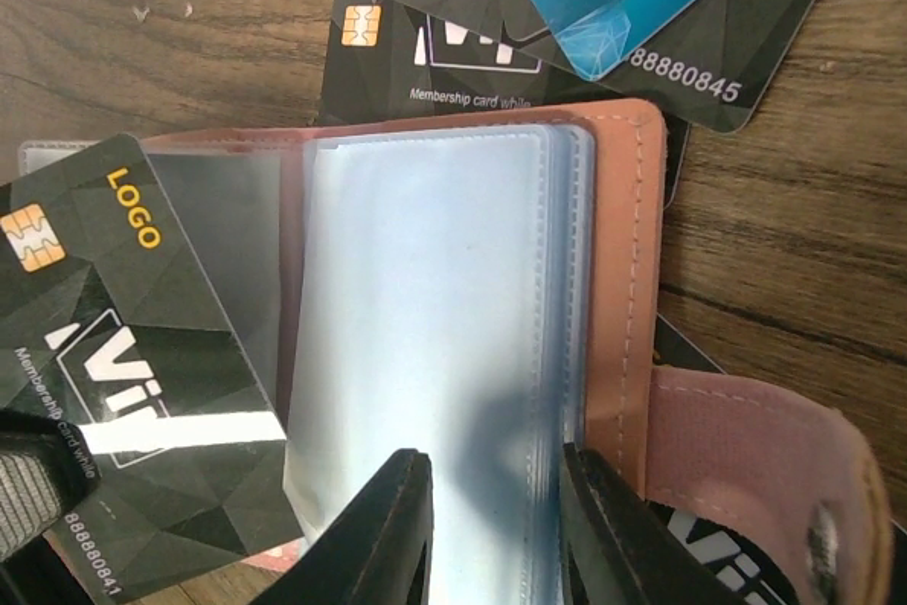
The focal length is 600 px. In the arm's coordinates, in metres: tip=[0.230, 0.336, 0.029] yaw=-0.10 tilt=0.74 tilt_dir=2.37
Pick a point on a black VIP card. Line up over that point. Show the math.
Black VIP card: at (119, 346)
Spot straight below the gripper: (501, 481)
Offset right in the picture ≈ -0.070 m
Offset up in the picture ≈ 0.019 m
Picture right, in the arm's axes = (cos(yaw), sin(yaw)) = (cos(-0.10), sin(-0.10)) = (0.995, -0.100)
Picture up, in the arm's axes = (-sin(yaw), cos(yaw)) = (0.100, 0.995)
Move = offset right · picture right + offset up · picture up = -0.070 · (0.995, -0.100) + 0.019 · (0.100, 0.995) = (-0.068, 0.026) m
New position = tip + move = (0.230, 0.336) + (-0.068, 0.026) = (0.162, 0.362) m
Distance to move = √((-0.068)² + 0.026²) = 0.073 m
Lined up before moving (within 0.02 m)? 0.073 ≥ 0.02, so no
